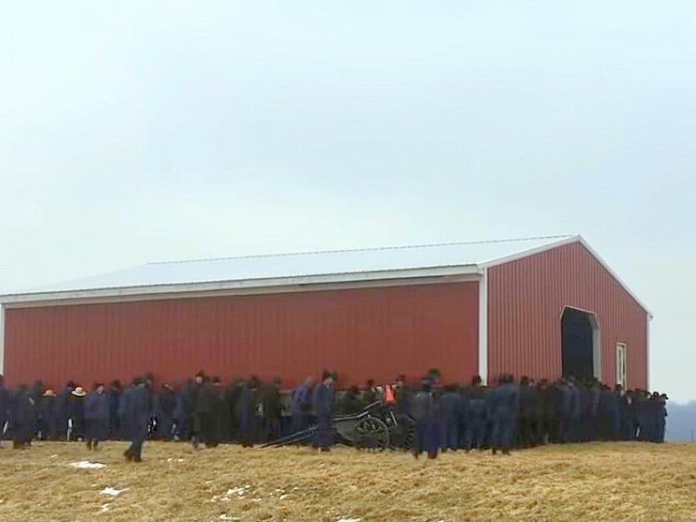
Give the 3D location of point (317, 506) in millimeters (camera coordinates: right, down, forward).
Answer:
(-385, 3131, 15256)

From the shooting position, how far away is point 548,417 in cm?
2286

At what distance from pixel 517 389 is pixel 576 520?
8103 millimetres

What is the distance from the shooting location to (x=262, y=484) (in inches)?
660

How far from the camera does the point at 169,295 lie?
92.0 feet

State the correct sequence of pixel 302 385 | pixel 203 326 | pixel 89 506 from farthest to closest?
pixel 203 326
pixel 302 385
pixel 89 506

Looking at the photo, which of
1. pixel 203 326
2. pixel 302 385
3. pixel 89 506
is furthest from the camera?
pixel 203 326

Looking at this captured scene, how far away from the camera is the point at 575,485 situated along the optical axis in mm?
15038

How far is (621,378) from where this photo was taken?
102 feet

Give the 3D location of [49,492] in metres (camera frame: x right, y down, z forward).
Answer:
(-4.43, 3.44, 17.74)

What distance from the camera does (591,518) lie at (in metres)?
13.5

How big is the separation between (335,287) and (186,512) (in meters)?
10.3

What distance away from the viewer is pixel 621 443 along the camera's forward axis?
25.2 metres

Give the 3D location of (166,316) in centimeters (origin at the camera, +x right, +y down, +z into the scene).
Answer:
(-425, 132, 2812)

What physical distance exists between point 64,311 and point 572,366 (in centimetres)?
1291

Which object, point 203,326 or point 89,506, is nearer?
point 89,506

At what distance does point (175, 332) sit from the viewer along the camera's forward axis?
27.9m

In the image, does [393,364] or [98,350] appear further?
[98,350]

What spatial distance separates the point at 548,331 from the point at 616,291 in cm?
514

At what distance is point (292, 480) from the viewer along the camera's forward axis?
661 inches

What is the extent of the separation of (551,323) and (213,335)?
7.66 metres

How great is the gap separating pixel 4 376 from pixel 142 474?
1383 cm
